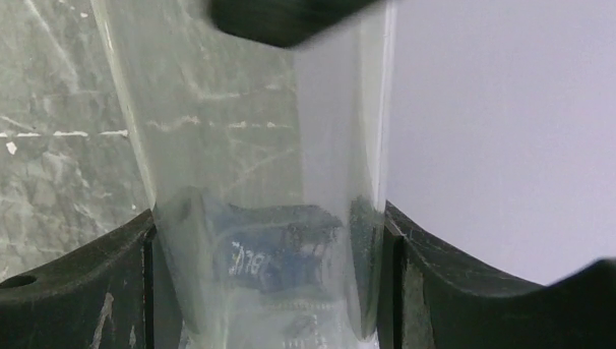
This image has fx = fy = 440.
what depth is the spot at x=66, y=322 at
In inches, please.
2.5 inches
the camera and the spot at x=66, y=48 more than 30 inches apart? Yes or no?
no
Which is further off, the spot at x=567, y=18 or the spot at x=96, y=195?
the spot at x=567, y=18
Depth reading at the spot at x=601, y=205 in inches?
21.8 inches
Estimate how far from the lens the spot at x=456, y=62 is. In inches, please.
23.8 inches
